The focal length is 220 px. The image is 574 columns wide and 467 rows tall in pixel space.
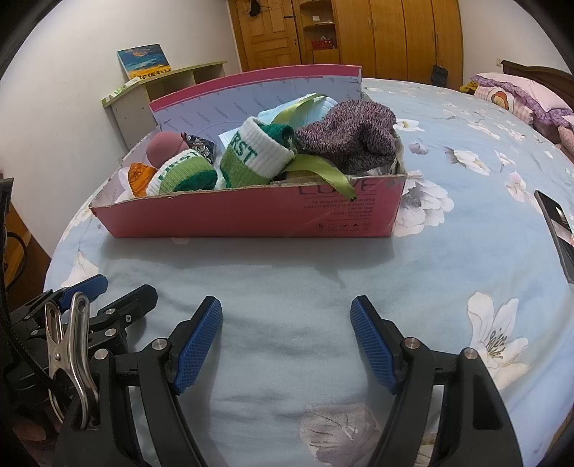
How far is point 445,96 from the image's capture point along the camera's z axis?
58.4 cm

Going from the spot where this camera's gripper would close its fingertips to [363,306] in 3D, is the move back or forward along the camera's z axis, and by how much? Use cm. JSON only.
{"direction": "back", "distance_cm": 3.1}

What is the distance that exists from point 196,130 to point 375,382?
32.4cm

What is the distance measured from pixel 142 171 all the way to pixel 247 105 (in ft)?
0.470

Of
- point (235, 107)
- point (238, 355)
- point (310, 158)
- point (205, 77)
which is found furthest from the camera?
point (205, 77)

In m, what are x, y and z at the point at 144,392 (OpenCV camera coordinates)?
(-0.045, 0.047, 0.046)

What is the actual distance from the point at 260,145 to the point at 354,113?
76 millimetres

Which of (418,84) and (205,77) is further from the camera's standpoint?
(205,77)

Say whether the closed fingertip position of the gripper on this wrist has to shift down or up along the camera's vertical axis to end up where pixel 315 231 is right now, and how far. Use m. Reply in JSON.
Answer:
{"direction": "up", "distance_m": 0.043}

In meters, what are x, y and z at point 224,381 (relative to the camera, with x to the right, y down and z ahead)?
(-0.033, 0.073, 0.096)

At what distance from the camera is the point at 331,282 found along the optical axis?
126 mm

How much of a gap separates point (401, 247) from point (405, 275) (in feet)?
0.071

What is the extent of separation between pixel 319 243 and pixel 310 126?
8.9 cm

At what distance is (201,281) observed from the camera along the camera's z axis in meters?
0.138

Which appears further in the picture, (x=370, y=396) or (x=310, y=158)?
(x=310, y=158)

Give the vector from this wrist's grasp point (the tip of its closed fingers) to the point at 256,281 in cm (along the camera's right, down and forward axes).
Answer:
(-2.0, -1.2, 0.5)

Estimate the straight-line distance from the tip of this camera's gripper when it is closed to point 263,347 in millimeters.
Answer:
33

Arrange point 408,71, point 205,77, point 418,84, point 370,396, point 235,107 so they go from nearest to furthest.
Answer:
point 370,396 < point 235,107 < point 418,84 < point 205,77 < point 408,71

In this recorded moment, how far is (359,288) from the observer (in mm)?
120

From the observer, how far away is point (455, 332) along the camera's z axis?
8.8 centimetres

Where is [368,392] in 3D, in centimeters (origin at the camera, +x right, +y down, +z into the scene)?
(3.9, 7.3, 8.3)

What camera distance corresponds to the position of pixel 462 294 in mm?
100

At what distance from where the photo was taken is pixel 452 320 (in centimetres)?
9.2

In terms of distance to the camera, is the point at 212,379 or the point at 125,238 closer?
the point at 212,379

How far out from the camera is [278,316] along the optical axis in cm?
11.7

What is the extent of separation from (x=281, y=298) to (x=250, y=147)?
0.335ft

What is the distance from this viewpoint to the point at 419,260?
12.2cm
